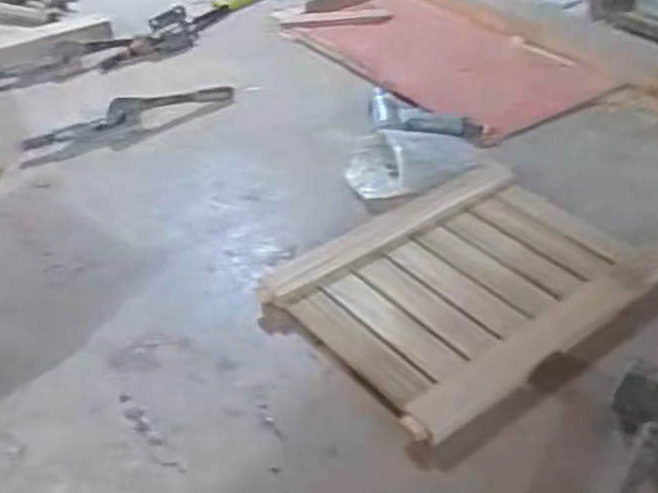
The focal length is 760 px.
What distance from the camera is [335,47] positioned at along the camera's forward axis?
163.2cm

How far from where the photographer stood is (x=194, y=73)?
1.510 meters

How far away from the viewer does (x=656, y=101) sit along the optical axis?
1.313 metres

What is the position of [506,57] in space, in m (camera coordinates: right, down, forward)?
(0.349, -0.372, 1.512)

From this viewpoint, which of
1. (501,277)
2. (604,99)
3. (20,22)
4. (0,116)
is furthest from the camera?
(20,22)

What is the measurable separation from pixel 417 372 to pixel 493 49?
920 mm

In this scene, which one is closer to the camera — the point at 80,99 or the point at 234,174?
the point at 234,174

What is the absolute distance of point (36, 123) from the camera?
153.1 cm

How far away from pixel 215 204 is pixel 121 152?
0.856 feet

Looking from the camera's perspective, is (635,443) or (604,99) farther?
(604,99)

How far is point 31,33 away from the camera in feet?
5.671

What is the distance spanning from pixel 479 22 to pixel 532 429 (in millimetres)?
1048

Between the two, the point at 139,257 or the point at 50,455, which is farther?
the point at 139,257

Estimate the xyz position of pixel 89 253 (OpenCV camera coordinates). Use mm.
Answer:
(-341, 11, 1078)

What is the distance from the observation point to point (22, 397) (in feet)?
2.792

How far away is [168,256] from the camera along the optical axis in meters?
1.054

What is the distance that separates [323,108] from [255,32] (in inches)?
18.92

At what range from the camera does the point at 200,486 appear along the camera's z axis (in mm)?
740

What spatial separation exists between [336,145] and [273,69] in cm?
35.0

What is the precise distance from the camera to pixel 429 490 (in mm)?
727

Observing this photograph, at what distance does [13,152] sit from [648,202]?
3.287 feet

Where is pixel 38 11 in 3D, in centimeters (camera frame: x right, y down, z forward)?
(-70.9, -57.4, 184.5)

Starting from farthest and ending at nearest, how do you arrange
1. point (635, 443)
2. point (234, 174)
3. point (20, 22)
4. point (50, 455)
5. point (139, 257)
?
point (20, 22), point (234, 174), point (139, 257), point (50, 455), point (635, 443)
